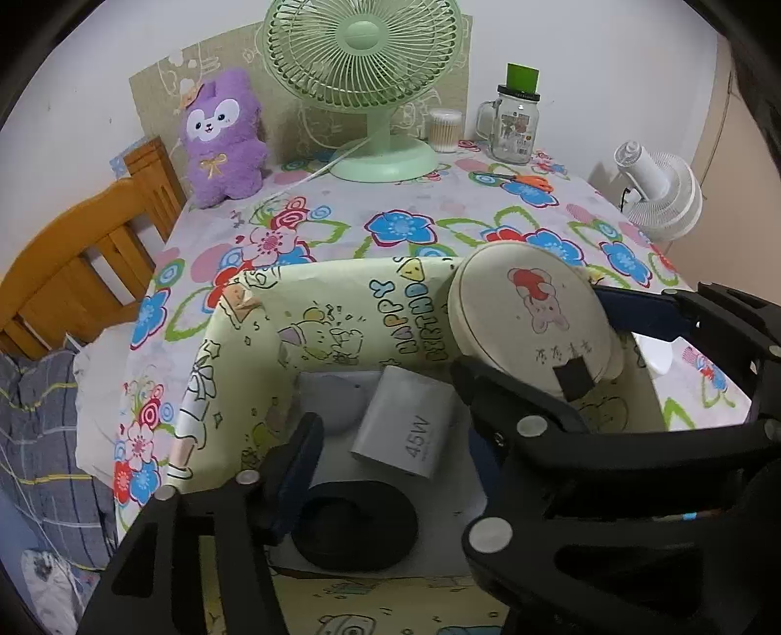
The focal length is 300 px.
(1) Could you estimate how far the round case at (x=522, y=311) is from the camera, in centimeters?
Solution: 11 cm.
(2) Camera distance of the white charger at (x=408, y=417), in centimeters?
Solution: 16 cm.
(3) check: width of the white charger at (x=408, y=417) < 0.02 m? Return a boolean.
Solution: False
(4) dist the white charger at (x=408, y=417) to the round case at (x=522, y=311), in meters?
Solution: 0.08 m.
